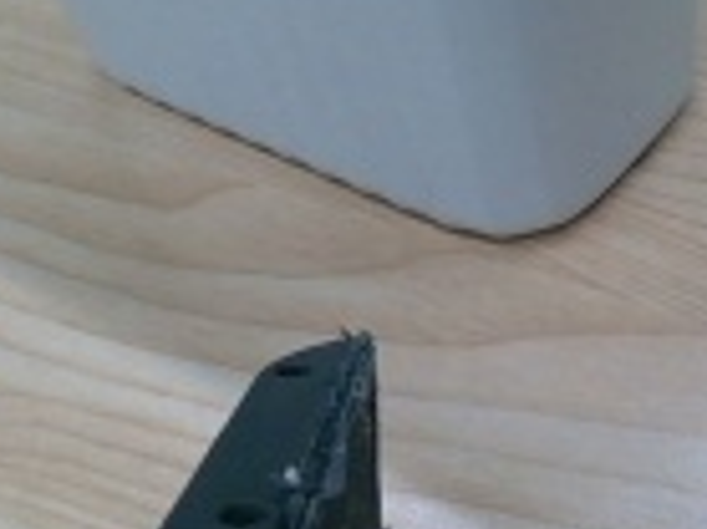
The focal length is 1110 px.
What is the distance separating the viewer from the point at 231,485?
8.0 centimetres

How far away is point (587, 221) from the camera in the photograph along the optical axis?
0.700 feet

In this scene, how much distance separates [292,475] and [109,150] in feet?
0.64

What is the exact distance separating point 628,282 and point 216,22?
92 millimetres

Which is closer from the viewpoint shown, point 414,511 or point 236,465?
point 236,465

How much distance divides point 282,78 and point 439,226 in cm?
4.1

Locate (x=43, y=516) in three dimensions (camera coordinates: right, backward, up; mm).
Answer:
(-53, -196, -44)

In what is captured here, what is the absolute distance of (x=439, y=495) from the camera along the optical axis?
7.02 inches

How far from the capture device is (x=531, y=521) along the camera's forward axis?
0.560ft

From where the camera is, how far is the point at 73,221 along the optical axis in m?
0.25

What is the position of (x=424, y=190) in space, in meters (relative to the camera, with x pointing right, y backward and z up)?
(0.014, -0.212, 0.014)

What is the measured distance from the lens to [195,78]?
247 millimetres

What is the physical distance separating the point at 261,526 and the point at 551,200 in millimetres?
138

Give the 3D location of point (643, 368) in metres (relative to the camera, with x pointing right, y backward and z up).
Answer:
(0.050, -0.186, -0.018)

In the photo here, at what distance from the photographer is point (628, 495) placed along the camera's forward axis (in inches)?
6.66

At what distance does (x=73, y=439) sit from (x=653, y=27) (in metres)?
0.13

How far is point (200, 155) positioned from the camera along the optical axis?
0.843 feet

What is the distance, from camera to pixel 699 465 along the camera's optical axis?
170 millimetres

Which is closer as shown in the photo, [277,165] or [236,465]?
[236,465]

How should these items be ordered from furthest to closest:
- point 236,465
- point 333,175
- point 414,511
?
1. point 333,175
2. point 414,511
3. point 236,465

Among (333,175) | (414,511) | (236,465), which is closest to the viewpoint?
(236,465)

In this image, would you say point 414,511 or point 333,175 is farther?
point 333,175
